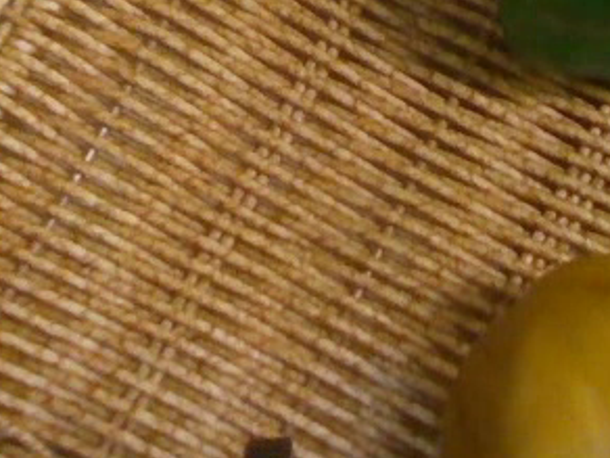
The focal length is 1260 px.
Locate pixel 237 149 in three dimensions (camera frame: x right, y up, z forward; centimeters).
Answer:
(-1.5, 1.7, 27.2)

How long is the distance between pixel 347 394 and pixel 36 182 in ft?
0.260

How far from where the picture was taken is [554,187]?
268 mm

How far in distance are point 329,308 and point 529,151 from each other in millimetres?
55

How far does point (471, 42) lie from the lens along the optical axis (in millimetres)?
275

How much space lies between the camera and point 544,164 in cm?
27.0

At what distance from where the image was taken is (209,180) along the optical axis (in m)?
0.270

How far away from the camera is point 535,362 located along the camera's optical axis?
21.0cm

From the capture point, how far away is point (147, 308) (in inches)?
10.37

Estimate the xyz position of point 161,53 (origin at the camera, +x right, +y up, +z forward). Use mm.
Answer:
(-31, 38, 276)

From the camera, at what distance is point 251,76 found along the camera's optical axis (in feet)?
0.904

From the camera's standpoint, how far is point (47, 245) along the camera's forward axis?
266mm

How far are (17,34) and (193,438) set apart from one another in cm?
9.3

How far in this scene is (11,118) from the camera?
0.269m

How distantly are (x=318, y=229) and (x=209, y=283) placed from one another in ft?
0.084

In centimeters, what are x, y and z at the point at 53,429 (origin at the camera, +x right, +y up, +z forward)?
(-5.1, -4.1, 25.7)

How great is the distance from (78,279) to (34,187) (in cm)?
2.2

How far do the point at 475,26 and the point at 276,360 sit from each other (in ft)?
0.279
